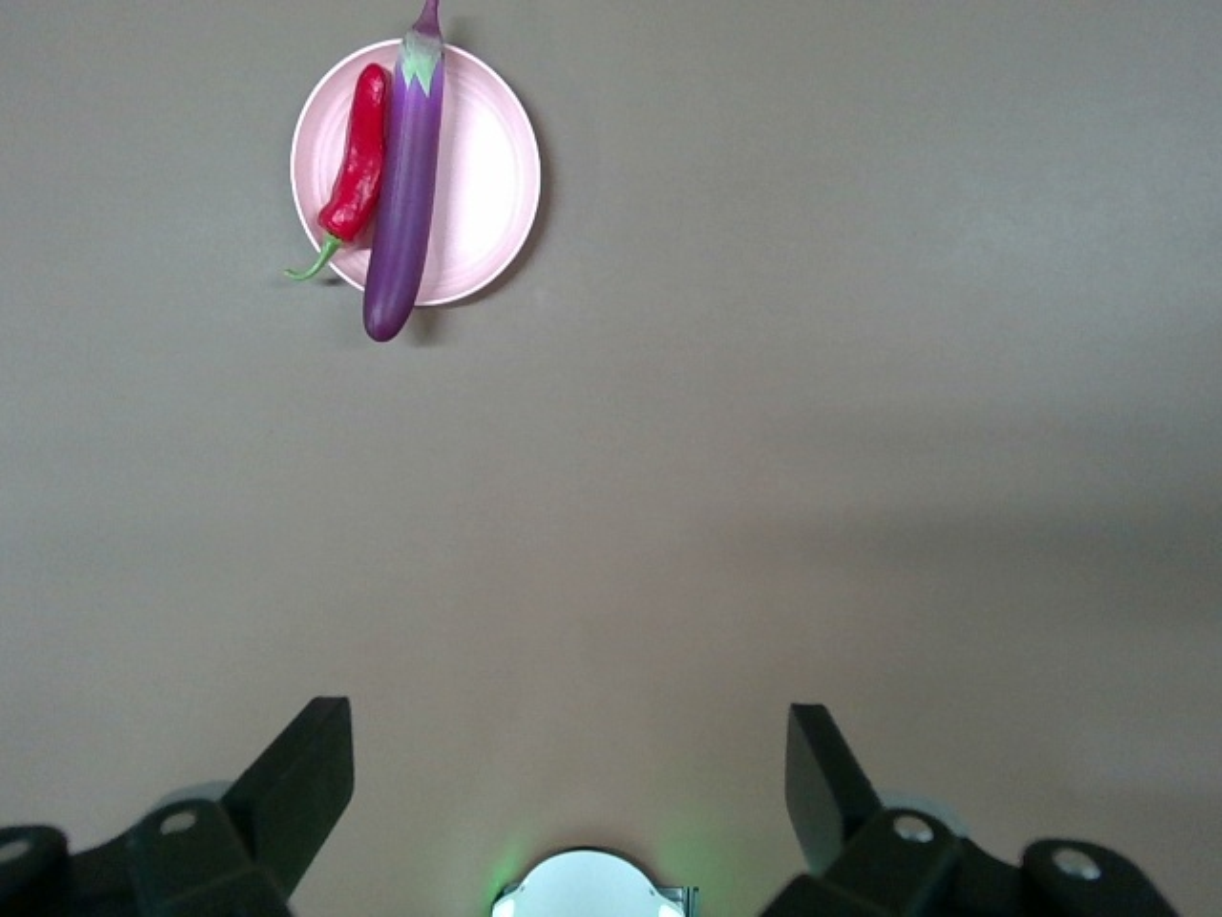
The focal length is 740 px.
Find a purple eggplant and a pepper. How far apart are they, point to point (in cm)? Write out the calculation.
Purple eggplant: pixel (413, 119), depth ≈ 53.8 cm
Pepper: pixel (346, 214), depth ≈ 56.7 cm
Difference in the image plane ≈ 8.4 cm
Depth difference = 56.7 - 53.8 = 2.9 cm
Total distance = √(difference in the image plane² + depth difference²) = √(8.4² + 2.9²) = 8.9 cm
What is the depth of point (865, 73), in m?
0.57
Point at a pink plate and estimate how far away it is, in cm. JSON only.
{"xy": [485, 205], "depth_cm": 59.5}
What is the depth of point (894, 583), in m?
0.65
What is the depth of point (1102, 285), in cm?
59.0
